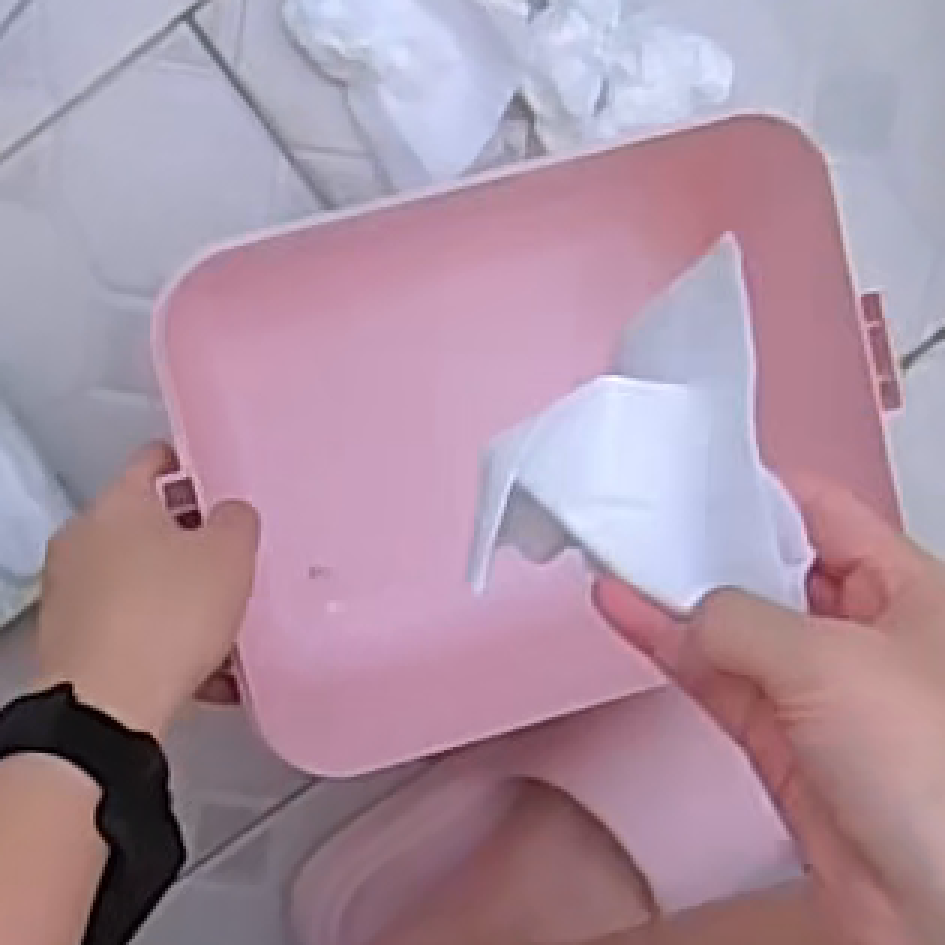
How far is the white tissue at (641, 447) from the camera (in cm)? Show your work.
Edges: (686, 269), (686, 614)
True size ≈ 8.6 cm
Size in the image = 614 - 269 = 345 px
Focal length ≈ 1740 px
Depth = focal length * true size / size in the image = 1740 * 8.6 / 345 = 43.4 cm
